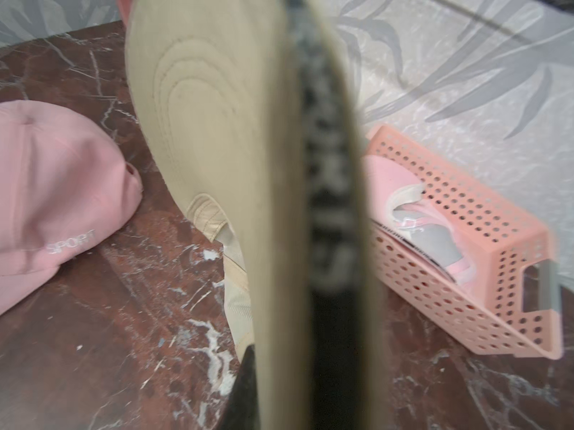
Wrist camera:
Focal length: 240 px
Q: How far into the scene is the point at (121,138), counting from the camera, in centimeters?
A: 37.0 cm
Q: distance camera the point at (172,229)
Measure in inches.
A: 12.5 in
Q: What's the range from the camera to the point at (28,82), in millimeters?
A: 374 mm
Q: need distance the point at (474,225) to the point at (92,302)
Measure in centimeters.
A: 57.6 cm
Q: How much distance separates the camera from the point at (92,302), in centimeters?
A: 24.8 cm
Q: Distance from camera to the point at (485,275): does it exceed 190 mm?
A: yes
